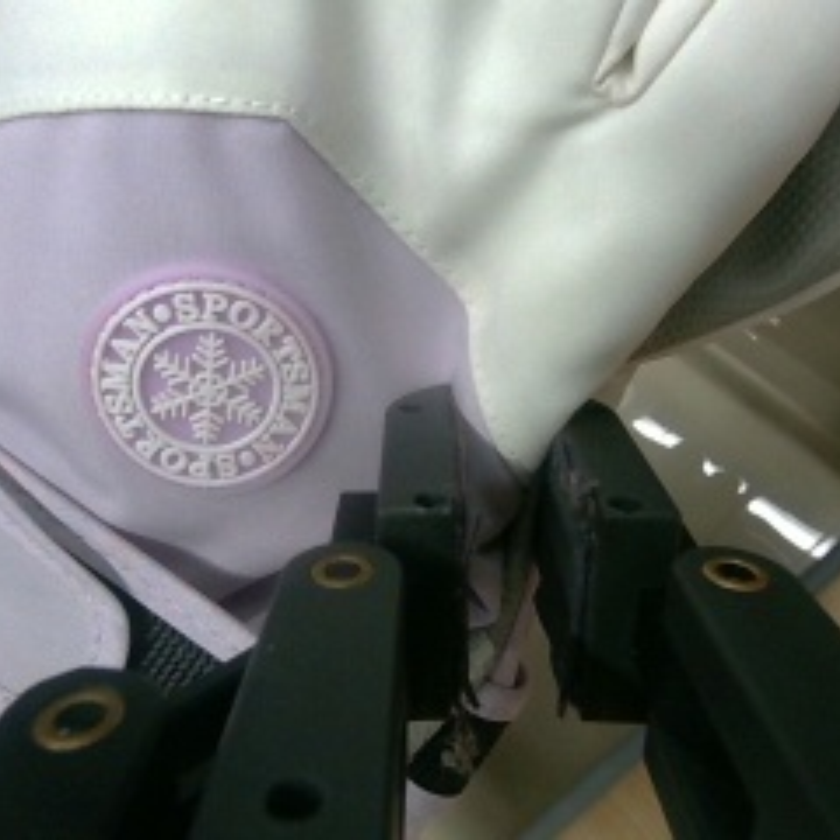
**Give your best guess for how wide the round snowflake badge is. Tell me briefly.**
I'd say 0.027 m.

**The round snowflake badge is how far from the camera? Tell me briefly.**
That's 0.086 m.

